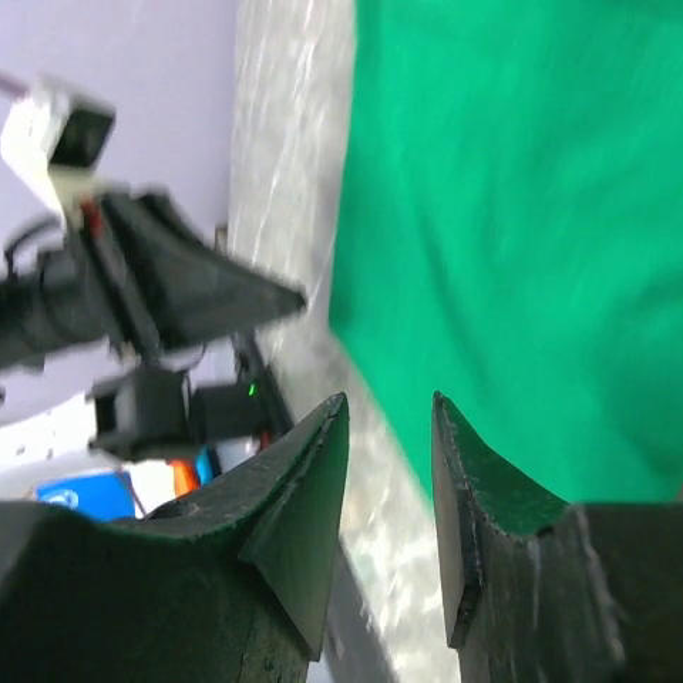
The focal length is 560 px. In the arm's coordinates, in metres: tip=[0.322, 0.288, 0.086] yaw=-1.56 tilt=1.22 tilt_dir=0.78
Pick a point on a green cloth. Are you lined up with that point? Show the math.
Green cloth: pixel (582, 214)
Where the gripper would land if it went straight down: (577, 383)
Error right in the picture ≈ 0.002 m
Error up in the picture ≈ 0.053 m
Picture right, in the arm's axes = (cos(yaw), sin(yaw)) = (cos(-1.56), sin(-1.56)) = (0.011, -1.000)
Picture up, in the arm's axes = (-sin(yaw), cos(yaw)) = (1.000, 0.011)
Move = error right × picture right + error up × picture up = 0.002 × (0.011, -1.000) + 0.053 × (1.000, 0.011) = (0.053, -0.001) m
New position = tip + move = (0.322, 0.288) + (0.053, -0.001) = (0.375, 0.287) m
Distance to move = √(0.053² + (-0.001)²) = 0.053 m
Lined up (within 0.02 m)? 0.053 ≥ 0.02, so no
